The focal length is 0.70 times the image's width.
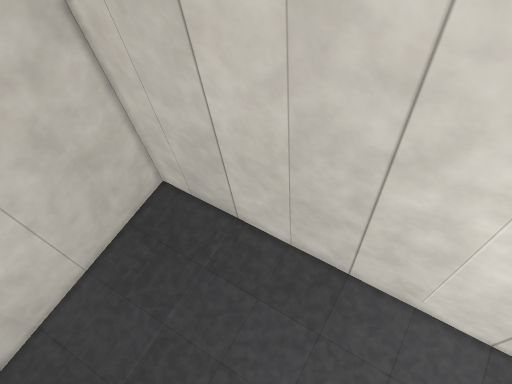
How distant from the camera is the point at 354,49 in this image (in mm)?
728

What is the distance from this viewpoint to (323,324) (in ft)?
4.996

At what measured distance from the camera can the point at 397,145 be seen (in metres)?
0.868

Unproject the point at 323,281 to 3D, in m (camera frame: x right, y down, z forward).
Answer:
(0.304, 0.402, 1.621)

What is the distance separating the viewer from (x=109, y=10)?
1.064 m

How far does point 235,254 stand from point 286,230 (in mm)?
286

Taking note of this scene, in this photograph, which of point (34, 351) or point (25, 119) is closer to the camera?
point (25, 119)

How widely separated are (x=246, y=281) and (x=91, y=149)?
34.56 inches

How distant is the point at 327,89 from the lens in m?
0.849

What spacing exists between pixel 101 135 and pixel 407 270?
1.315 meters

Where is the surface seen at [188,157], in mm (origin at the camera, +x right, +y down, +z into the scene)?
(-296, -151, 1580)

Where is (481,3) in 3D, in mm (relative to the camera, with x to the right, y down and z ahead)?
(344, -288, 550)

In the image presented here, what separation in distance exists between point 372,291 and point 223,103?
1043 mm

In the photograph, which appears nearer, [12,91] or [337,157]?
[337,157]

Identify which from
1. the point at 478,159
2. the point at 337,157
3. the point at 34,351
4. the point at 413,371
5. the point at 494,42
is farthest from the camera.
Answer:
the point at 34,351

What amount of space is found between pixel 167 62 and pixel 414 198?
829 millimetres

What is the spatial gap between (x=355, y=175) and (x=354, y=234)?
348 millimetres

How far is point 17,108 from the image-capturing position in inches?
45.36

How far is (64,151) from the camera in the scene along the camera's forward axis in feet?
4.495

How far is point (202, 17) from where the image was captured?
2.903 feet

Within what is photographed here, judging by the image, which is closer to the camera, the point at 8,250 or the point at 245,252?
the point at 8,250

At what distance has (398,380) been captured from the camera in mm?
1389

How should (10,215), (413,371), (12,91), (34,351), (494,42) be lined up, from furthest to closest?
(34,351), (413,371), (10,215), (12,91), (494,42)
